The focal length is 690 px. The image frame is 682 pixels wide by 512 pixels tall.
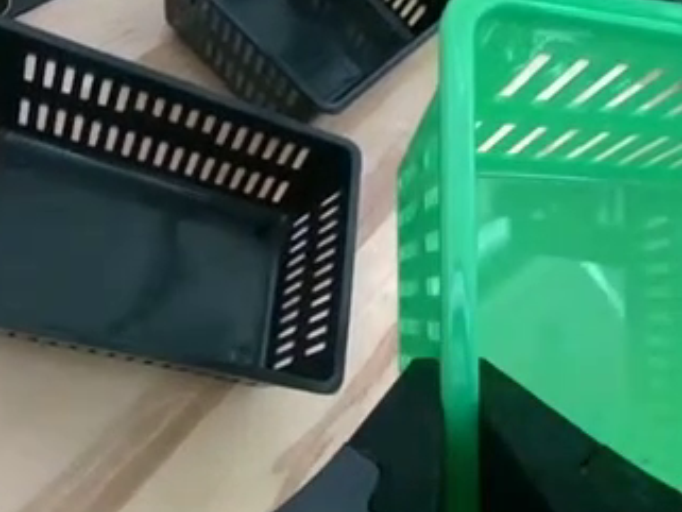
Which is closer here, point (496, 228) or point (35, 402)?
point (496, 228)

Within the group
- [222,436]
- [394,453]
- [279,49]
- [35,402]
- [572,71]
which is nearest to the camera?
[394,453]

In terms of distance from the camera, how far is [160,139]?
11.39 inches

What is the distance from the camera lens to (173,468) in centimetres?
26.0

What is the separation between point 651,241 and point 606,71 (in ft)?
0.23

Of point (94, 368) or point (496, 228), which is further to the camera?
point (94, 368)

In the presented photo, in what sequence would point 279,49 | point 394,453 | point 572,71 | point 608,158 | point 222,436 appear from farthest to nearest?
point 279,49 → point 222,436 → point 608,158 → point 572,71 → point 394,453

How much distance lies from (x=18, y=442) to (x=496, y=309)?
0.18 meters

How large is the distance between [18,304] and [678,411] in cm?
22.7

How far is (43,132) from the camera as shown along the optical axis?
287mm

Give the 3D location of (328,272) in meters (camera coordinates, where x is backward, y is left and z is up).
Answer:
(-0.272, 0.005, -0.007)

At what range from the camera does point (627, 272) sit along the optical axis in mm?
176

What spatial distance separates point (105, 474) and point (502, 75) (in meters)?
0.20

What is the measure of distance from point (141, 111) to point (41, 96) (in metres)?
0.04

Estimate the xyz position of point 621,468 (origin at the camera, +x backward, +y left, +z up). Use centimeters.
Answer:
(-6.7, -2.8, -2.1)

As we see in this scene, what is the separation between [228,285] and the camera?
0.30 metres

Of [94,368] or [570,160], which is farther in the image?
[94,368]

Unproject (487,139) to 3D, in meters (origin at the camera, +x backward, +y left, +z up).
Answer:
(-0.153, -0.033, 0.026)

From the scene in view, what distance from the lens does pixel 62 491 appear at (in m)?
0.24

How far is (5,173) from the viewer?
0.28m

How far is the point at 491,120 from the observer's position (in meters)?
0.14

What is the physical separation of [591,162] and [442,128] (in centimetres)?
8.7

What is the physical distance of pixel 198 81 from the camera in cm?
33.8
